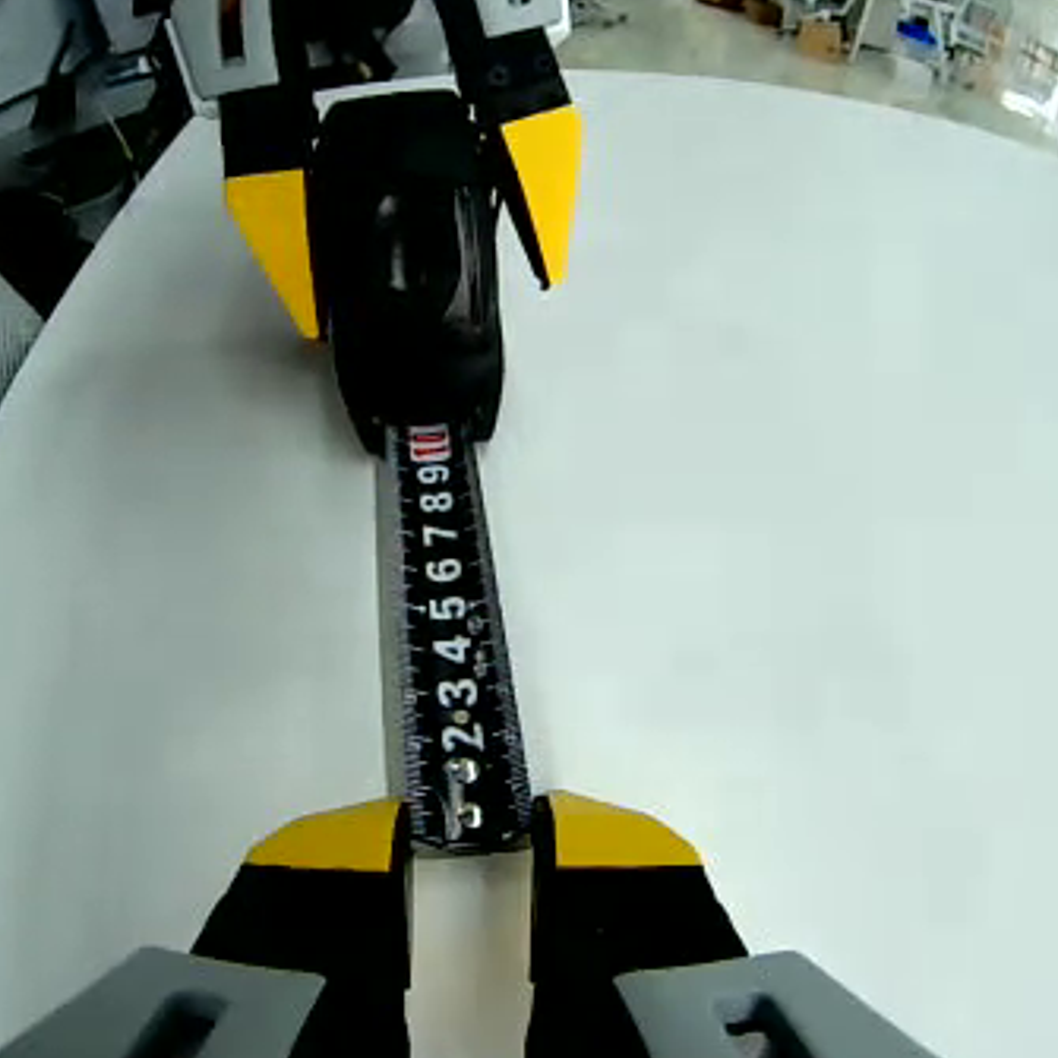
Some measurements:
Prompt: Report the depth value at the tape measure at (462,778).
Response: 11.6 cm

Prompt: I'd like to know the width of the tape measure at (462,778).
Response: 2.2 cm

